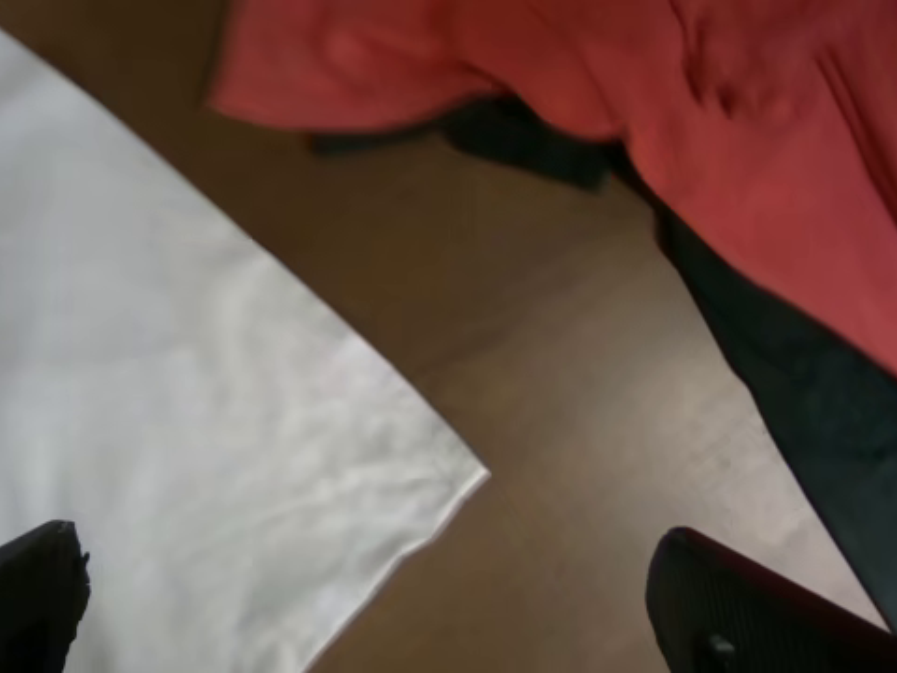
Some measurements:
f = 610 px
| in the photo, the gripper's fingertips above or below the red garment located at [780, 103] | below |
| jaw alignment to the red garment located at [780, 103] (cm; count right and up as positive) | 21.1, 5.1 |
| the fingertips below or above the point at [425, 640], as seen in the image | above |
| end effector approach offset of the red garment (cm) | 26.0 |
